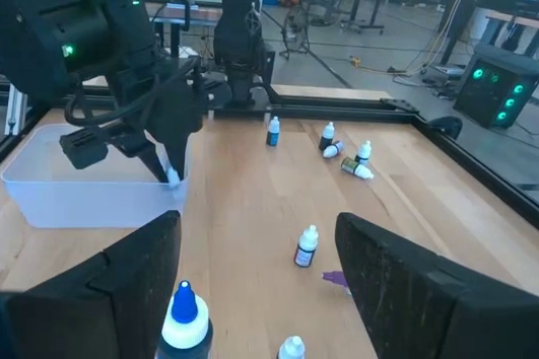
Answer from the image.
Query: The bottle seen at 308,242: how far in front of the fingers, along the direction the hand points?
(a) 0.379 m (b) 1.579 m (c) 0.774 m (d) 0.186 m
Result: (d)
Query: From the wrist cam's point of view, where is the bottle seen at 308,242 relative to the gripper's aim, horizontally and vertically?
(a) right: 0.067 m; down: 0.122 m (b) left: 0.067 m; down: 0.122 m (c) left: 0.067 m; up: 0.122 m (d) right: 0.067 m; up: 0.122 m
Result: (a)
